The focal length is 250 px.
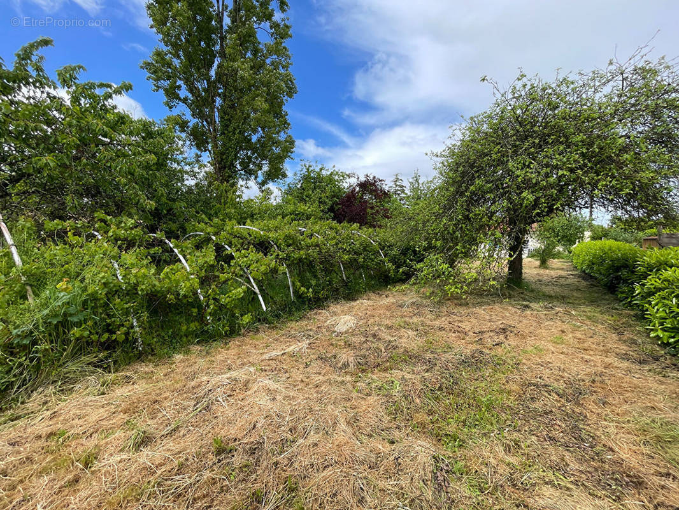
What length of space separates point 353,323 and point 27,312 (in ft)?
11.3

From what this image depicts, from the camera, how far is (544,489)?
1.40m

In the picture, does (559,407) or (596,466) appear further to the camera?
(559,407)

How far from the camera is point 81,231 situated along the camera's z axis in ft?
11.9

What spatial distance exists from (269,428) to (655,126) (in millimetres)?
6670

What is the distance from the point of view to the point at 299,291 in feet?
15.7

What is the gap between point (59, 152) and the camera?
162 inches

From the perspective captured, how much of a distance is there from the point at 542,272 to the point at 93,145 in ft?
40.6

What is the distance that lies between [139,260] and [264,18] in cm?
1257

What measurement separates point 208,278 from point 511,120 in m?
6.08

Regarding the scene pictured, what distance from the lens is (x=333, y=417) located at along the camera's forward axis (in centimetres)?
192

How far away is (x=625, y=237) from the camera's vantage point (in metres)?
11.1

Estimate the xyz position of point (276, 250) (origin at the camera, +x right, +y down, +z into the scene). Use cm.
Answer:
(-111, -8, 443)

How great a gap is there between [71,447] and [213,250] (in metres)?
2.56

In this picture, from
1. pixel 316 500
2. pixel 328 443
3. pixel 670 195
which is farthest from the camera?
pixel 670 195

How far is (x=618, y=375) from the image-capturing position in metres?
2.44

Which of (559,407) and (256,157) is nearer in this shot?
(559,407)

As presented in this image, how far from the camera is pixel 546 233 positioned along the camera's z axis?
495 centimetres

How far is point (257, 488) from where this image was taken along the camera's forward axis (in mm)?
1424

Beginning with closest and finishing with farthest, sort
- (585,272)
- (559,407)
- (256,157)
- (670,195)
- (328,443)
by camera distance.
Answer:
1. (328,443)
2. (559,407)
3. (670,195)
4. (585,272)
5. (256,157)

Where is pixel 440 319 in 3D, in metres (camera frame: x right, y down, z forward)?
(1.65, 1.06, 4.11)

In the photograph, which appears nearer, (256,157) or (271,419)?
(271,419)

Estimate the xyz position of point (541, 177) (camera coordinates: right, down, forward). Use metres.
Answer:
(3.17, -1.21, 3.93)
